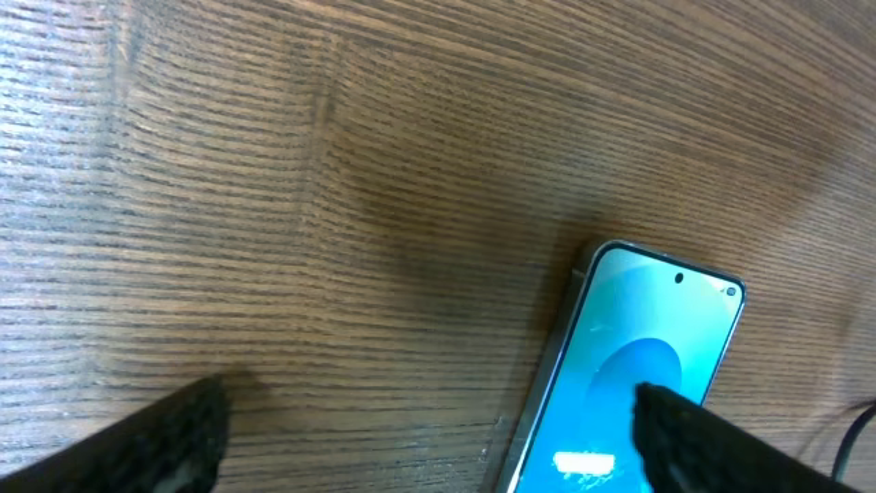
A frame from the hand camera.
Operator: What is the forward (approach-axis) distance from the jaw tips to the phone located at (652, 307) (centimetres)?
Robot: 4.3
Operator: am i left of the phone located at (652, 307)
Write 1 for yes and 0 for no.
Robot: 1
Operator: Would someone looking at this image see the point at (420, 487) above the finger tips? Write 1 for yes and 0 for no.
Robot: 0
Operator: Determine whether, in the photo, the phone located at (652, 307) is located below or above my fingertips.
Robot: above
